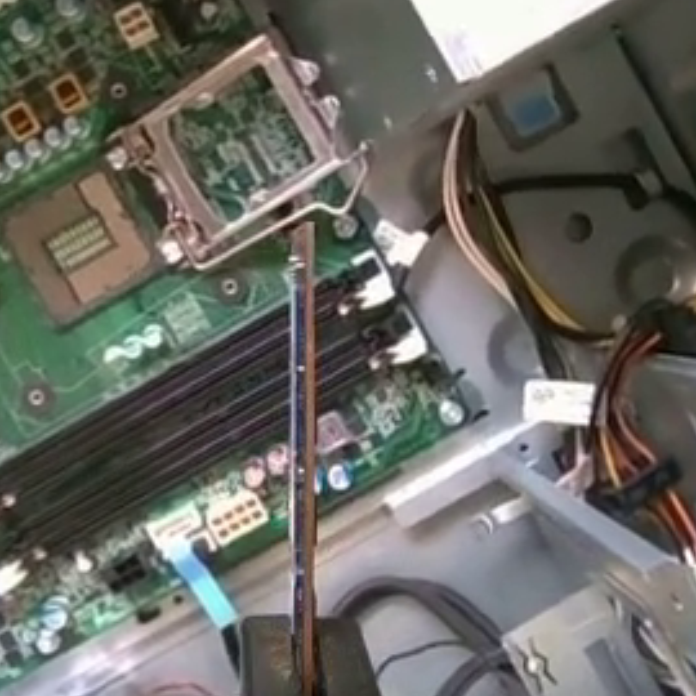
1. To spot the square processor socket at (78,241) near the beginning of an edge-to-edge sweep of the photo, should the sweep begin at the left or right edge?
left
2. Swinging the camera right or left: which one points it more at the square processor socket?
left
